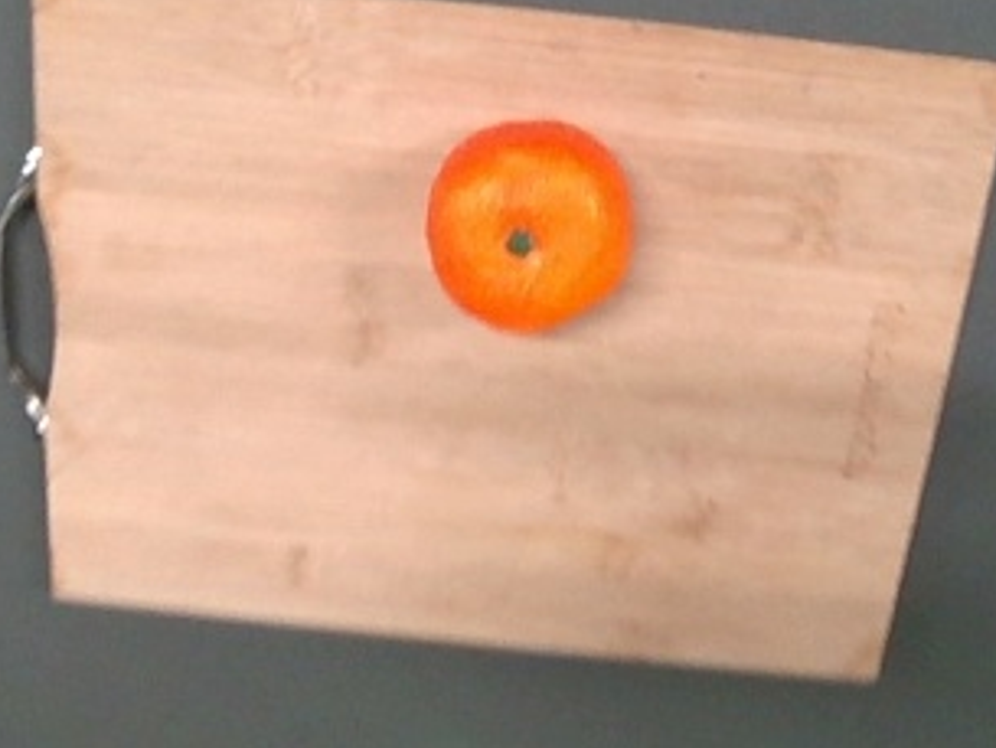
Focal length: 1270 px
Operator: Am I right that the wooden cutting board is wider than 70 cm? (yes/no)
Robot: no
Operator: From the camera, how far is the orange, in centimeters? Tell me briefly.
Robot: Maybe 39.0 cm.
Operator: Where along the depth axis is the wooden cutting board, counting from the camera, in centimeters? Tell me briefly.
Robot: It's 47.5 cm away.
